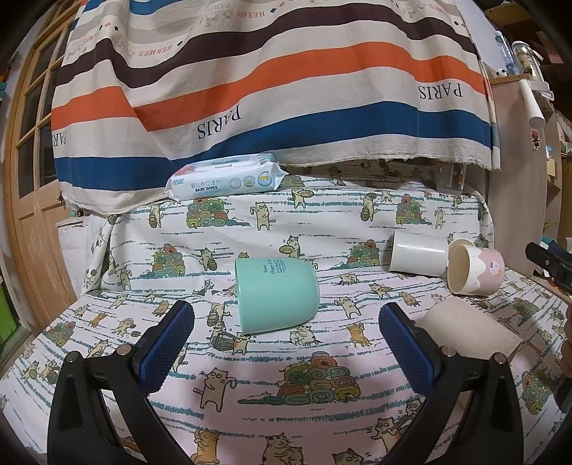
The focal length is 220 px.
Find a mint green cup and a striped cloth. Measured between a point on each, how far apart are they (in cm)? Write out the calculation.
Mint green cup: at (277, 291), depth ≈ 22.4 cm
Striped cloth: at (163, 86), depth ≈ 30.4 cm
Difference in the image plane ≈ 42.1 cm
Depth difference = 30.4 − 22.4 = 8.0 cm
Total distance = √(difference in the image plane² + depth difference²) = √(42.1² + 8.0²) = 42.9 cm
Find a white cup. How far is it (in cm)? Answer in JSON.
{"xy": [418, 254], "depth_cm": 34.2}
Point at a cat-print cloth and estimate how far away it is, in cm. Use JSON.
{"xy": [271, 397], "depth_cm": 16.1}
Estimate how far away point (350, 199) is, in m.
0.384
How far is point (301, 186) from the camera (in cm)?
45.7
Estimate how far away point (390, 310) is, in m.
0.096
